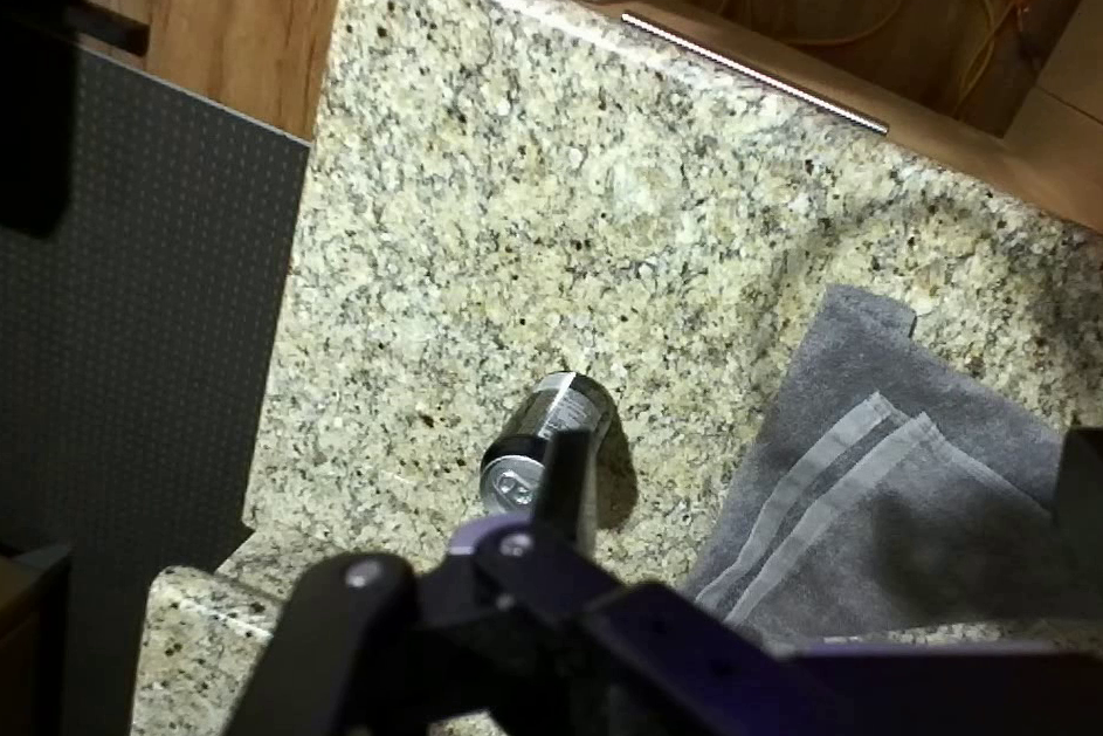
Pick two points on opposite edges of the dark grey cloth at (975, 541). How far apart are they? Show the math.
Real span ~ 27.8 cm
Endpoints: (758, 434), (1098, 603)
Span in pixels = sqrt((1098 - 758)**2 + (603 - 434)**2) = 380 px
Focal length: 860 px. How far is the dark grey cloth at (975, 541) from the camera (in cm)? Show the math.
Distance = focal length * real span / span in pixels = 860 * 27.8 / 380 = 62.9 cm
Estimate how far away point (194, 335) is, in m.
1.691
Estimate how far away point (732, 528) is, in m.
0.652
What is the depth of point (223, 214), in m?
1.571
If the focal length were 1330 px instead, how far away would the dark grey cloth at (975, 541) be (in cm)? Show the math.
Distance = focal length * real span / span in pixels = 1330 * 27.8 / 380 = 97.3 cm
